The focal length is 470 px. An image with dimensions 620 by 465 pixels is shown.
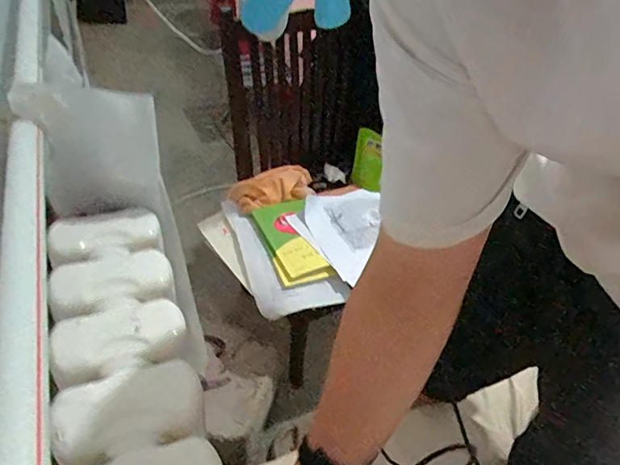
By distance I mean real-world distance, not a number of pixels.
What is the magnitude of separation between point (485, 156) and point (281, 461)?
607 mm

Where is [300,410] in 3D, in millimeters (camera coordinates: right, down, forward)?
(-24, 462, 1231)

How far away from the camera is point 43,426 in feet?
0.738

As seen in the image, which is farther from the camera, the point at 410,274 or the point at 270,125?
the point at 270,125

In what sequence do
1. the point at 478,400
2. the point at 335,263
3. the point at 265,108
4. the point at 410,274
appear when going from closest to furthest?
the point at 410,274
the point at 478,400
the point at 335,263
the point at 265,108

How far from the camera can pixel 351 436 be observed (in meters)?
0.427

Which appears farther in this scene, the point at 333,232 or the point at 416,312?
the point at 333,232

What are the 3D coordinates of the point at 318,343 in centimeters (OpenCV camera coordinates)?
(2.3, 29.9, 127.5)

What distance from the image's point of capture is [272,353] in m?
1.180

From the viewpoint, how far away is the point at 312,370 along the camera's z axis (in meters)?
1.256

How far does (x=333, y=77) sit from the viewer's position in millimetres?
1227

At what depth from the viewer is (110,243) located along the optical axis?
429 millimetres

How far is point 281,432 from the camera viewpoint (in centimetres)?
119.0

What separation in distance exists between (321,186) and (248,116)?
10.35 inches

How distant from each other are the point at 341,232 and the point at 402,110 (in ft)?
2.699

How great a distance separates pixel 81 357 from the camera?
1.083 ft

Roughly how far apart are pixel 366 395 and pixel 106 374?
0.712ft

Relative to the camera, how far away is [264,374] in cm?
114.5

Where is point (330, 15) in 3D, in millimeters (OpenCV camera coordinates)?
(39, -408, 892)

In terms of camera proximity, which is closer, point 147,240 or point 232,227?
point 147,240

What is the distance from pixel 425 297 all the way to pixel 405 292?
0.018m

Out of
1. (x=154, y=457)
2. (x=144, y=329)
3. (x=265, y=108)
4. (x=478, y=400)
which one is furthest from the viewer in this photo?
(x=265, y=108)

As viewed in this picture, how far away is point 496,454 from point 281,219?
0.645 meters
